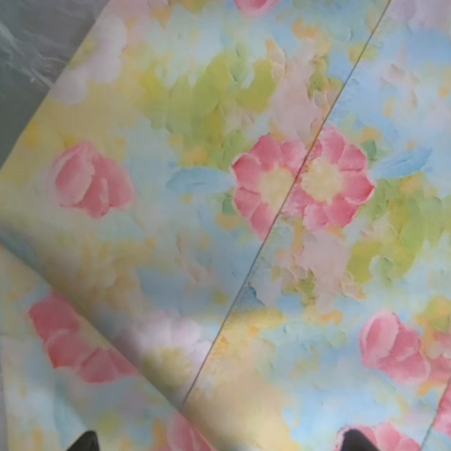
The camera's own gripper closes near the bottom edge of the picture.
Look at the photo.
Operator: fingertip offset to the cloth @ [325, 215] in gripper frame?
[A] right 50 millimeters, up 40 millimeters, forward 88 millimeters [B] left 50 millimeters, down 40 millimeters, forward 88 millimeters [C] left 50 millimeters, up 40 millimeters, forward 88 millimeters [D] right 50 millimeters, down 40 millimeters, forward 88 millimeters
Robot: [A] right 50 millimeters, up 40 millimeters, forward 88 millimeters
